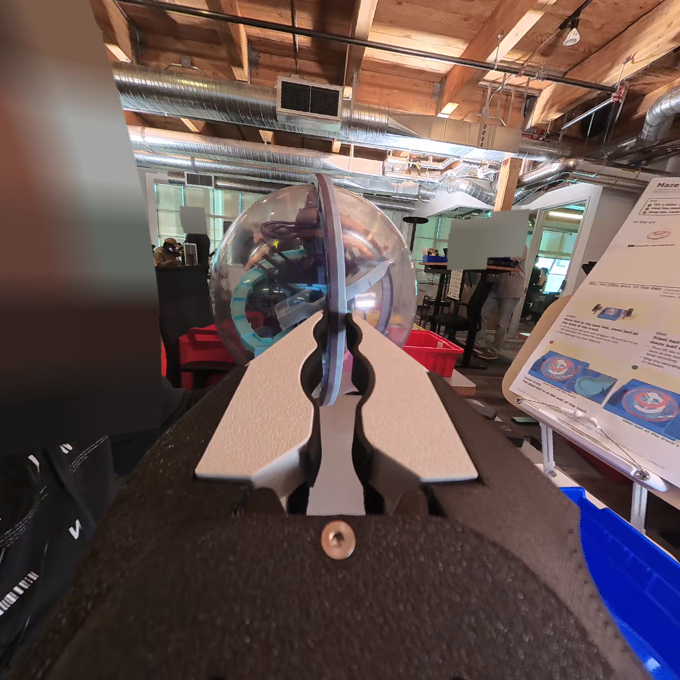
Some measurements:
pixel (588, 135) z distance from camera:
377.1 centimeters
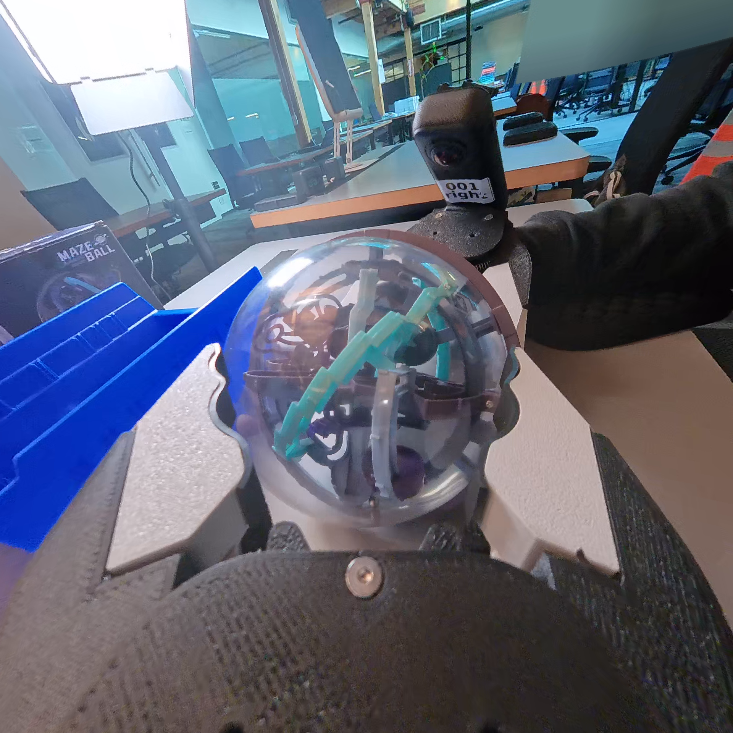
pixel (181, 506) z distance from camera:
6.4 centimeters
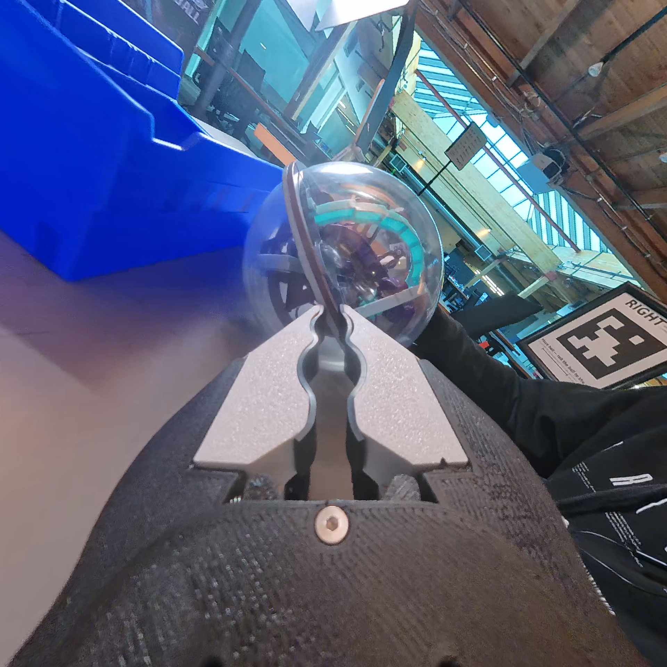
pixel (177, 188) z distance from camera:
15.3 centimeters
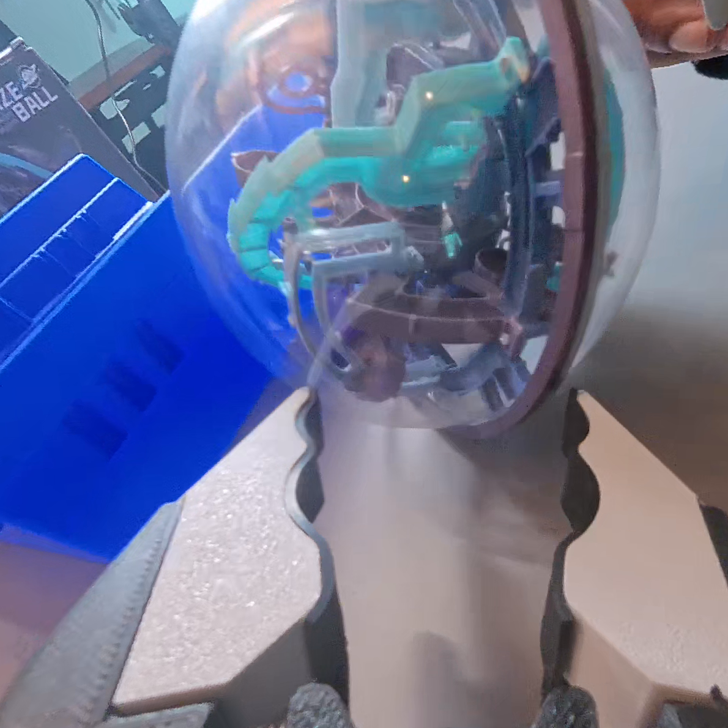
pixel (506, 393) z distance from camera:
12.5 centimeters
